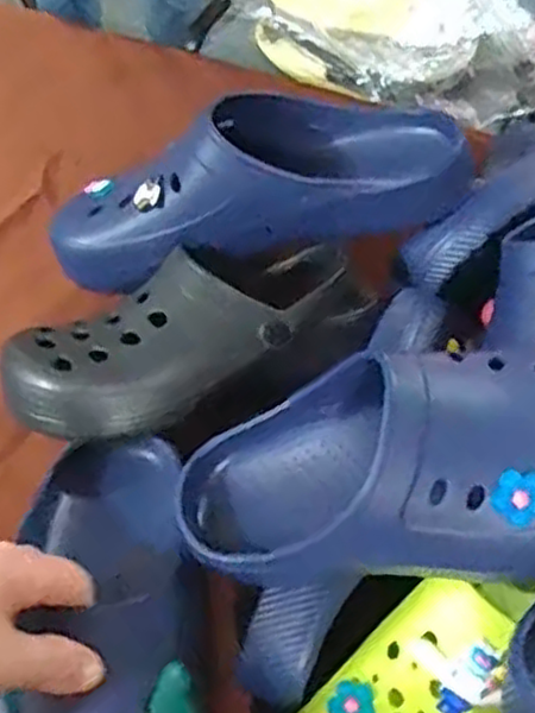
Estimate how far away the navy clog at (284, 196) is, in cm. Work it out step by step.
Edge pixels: (48, 233), (465, 140)
Physical span ≈ 30.8 cm
Span in the image = √((465 - 48)² + (233 - 140)²) = 427 px
Focal length ≈ 820 px
Distance = focal length × physical span / span in the image = 820 × 30.8 / 427 = 59.1 cm
